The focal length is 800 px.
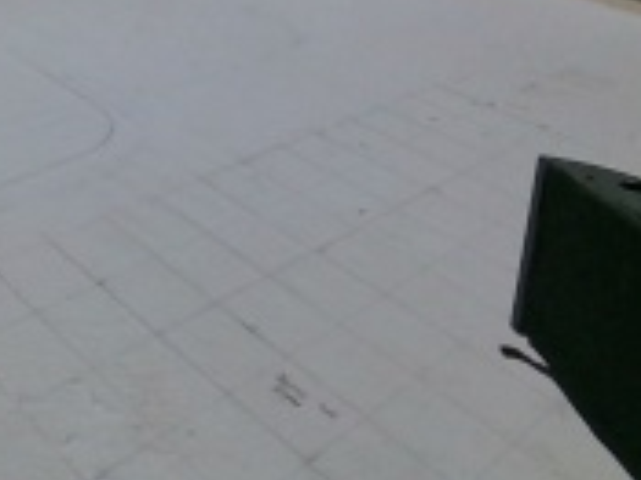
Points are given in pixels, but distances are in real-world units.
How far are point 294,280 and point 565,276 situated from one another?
0.124 metres

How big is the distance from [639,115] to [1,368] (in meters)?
0.281

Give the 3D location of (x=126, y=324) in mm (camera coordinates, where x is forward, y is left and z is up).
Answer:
(193, 47, -21)

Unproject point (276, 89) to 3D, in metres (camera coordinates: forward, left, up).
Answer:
(0.322, 0.018, 0.061)

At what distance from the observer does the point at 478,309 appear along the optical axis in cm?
22.5

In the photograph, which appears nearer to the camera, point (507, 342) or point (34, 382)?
point (34, 382)

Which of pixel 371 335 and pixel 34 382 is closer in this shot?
pixel 34 382

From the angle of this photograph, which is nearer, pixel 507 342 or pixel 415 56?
pixel 507 342

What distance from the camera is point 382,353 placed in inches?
7.98

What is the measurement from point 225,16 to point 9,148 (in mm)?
168

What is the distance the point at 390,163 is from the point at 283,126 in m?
0.041

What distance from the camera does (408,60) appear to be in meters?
0.372

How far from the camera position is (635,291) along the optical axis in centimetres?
9.0

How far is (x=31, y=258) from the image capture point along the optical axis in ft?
0.676

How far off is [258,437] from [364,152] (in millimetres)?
140

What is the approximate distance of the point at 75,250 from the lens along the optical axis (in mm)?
212

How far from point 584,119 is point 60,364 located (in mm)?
245

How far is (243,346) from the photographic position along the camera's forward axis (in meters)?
0.195

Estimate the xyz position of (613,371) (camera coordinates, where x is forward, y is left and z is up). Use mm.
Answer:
(94, -30, -13)

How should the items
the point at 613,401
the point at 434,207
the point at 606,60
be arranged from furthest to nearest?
the point at 606,60 → the point at 434,207 → the point at 613,401

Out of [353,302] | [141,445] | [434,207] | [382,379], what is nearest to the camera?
[141,445]

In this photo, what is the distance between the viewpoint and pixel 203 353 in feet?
0.622

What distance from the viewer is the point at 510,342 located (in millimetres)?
215
